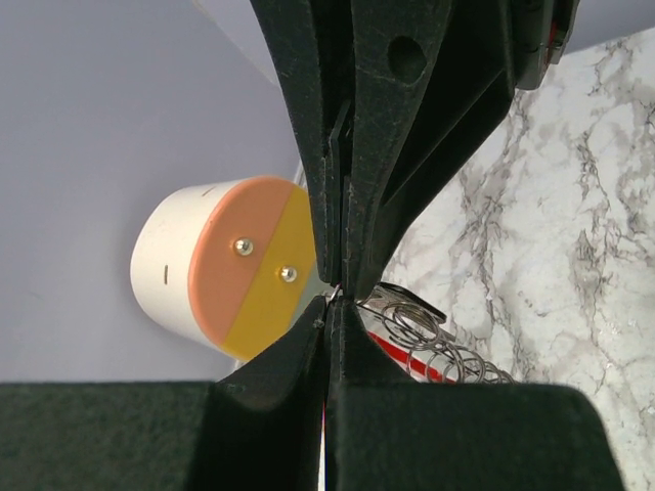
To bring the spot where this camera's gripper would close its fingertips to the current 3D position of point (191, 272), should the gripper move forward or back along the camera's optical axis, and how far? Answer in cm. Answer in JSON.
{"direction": "forward", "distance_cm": 33.6}

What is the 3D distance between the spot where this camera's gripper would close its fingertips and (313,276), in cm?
44.6

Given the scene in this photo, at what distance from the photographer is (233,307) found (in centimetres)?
51.6

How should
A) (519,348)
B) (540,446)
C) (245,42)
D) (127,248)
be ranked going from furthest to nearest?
(245,42) → (127,248) → (519,348) → (540,446)

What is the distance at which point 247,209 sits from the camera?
1.716ft

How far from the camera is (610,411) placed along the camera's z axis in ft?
1.284

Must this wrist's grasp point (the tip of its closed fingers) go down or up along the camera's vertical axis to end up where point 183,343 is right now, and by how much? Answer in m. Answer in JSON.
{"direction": "down", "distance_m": 0.128}

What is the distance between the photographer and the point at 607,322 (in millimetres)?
428

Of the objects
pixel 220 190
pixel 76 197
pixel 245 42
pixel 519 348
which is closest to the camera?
pixel 519 348

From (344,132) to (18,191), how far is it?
561mm

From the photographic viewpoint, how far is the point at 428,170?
13.8 cm

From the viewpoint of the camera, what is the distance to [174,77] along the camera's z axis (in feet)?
2.340

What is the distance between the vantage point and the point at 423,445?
3.0 centimetres

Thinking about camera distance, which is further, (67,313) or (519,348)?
(67,313)

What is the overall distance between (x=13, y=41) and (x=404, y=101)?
0.635 m

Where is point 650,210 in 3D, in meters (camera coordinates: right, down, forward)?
(0.345, -0.038, 0.452)

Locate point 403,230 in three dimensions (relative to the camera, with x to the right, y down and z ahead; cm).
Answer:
(2.5, -0.5, 14.4)

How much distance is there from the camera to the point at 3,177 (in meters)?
0.523

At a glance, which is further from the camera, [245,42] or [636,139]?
[245,42]

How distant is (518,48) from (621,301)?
416 mm

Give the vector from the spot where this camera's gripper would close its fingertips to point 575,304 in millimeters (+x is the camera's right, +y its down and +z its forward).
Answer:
(263, 42, 306)

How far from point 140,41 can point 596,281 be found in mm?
694

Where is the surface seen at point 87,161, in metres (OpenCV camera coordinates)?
(-0.314, -0.110, 0.597)

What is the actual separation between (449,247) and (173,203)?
37.2 centimetres

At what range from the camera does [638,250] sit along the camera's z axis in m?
0.441

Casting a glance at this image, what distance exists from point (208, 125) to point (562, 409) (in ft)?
2.568

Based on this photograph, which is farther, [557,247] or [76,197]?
[76,197]
